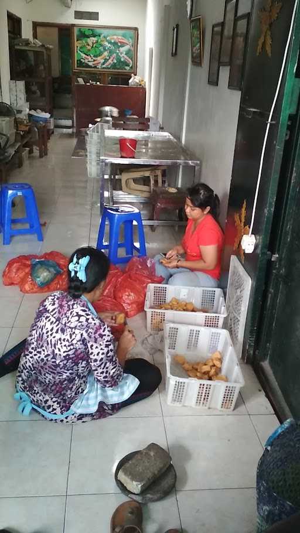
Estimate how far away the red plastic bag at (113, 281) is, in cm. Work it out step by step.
Opposite edges: (117, 265), (108, 297)
True size: about 21.9 cm
Apparent size = sqrt((117 - 108)^2 + (297 - 265)^2) = 33 px
Focal length: about 440 px
Distance = focal length * true size / apparent size = 440 * 21.9 / 33 = 292.0 cm
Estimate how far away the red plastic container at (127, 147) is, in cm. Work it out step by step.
Opposite edges: (127, 138), (127, 158)
True size: about 17.6 cm
Apparent size = 158 - 138 = 20 px
Distance = focal length * true size / apparent size = 440 * 17.6 / 20 = 387.2 cm
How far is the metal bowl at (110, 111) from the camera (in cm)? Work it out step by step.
Opposite edges: (99, 111), (119, 111)
True size: about 37.4 cm
Apparent size = 119 - 99 = 20 px
Distance = focal length * true size / apparent size = 440 * 37.4 / 20 = 822.8 cm
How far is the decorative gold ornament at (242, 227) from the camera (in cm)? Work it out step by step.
Opposite edges: (243, 201), (243, 260)
True size: about 31.0 cm
Apparent size = 260 - 201 = 59 px
Distance = focal length * true size / apparent size = 440 * 31.0 / 59 = 231.2 cm
